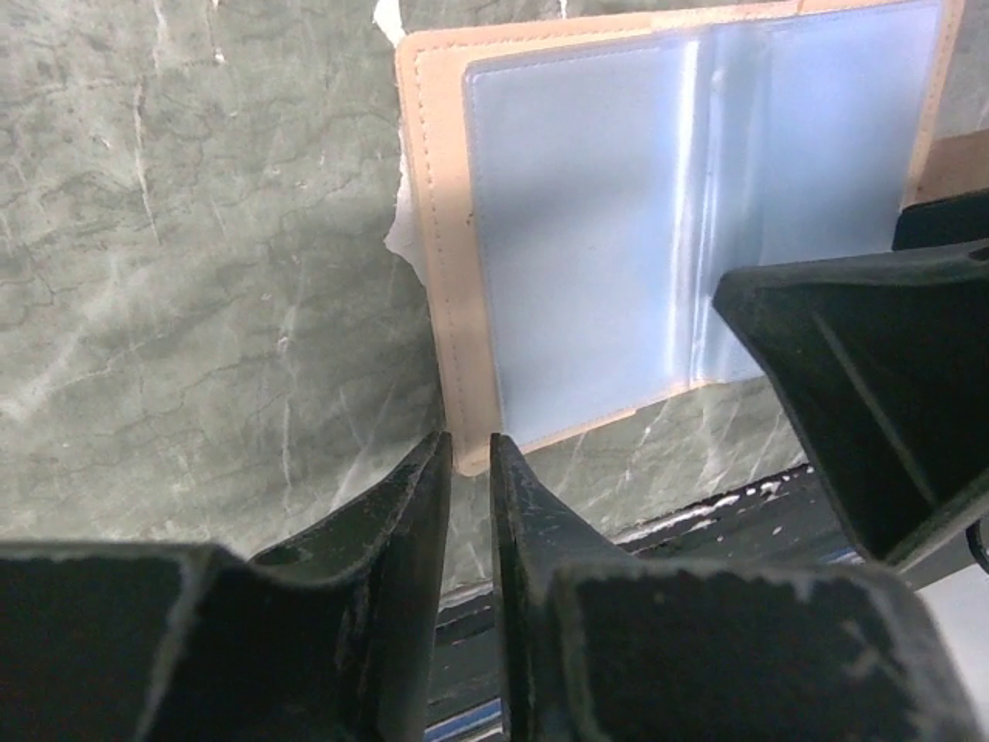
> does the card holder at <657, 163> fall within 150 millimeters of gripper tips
yep
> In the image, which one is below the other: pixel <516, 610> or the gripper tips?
pixel <516, 610>
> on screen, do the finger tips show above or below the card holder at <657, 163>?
below
